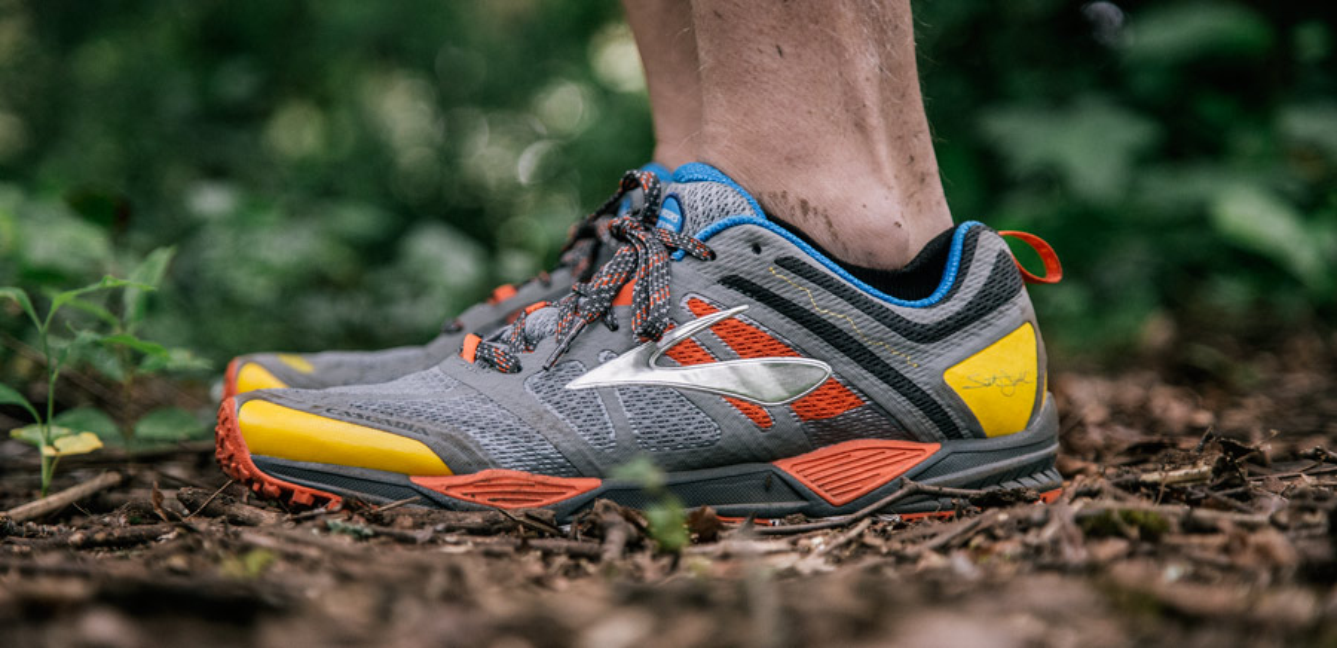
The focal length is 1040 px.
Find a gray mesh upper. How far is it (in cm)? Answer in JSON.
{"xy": [688, 415], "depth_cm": 36.2}
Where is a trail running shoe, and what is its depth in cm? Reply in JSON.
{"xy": [698, 384], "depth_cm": 36.3}
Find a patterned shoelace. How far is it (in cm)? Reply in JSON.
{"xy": [608, 281], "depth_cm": 37.6}
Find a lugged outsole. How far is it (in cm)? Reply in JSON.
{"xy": [693, 488], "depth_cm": 36.1}
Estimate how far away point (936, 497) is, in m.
0.354
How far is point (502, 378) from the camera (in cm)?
37.3
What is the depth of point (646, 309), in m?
0.365
